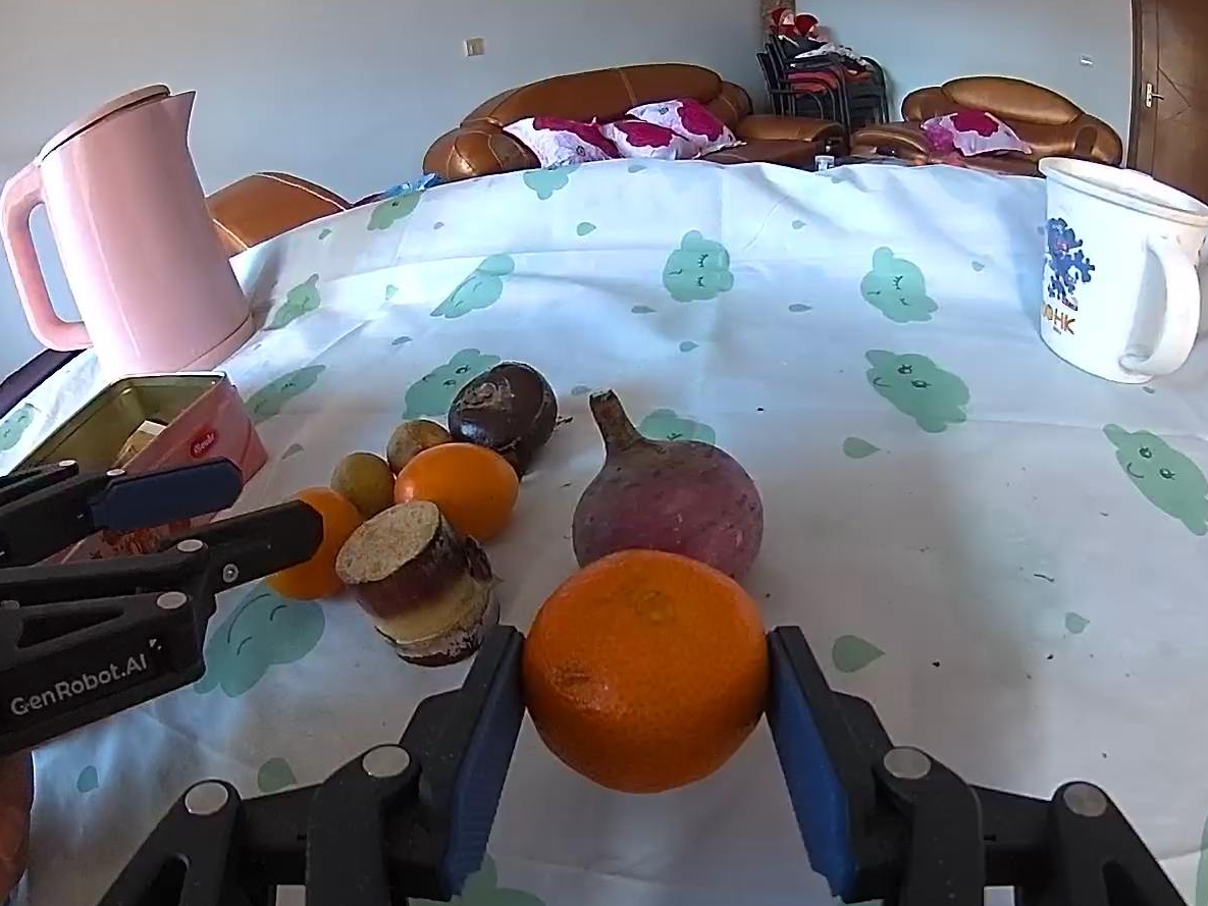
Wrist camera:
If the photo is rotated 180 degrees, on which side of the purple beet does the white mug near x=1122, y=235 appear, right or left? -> left
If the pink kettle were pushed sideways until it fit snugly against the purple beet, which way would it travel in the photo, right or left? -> right
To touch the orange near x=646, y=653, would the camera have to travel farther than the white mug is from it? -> no
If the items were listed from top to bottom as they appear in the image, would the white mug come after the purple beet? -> no
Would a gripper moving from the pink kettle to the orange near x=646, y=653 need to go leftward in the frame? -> no
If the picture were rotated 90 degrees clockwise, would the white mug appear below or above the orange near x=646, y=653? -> below
